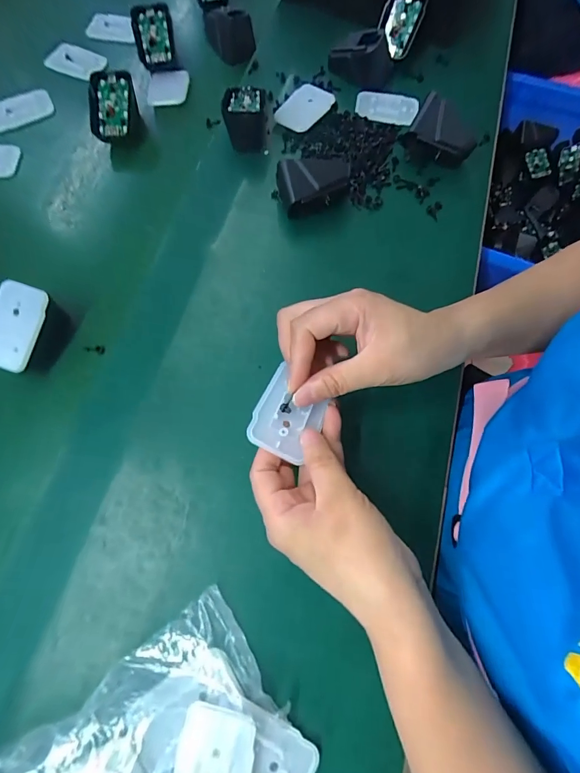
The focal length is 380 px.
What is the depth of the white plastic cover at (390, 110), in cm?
43.5
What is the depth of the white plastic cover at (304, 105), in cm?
42.0
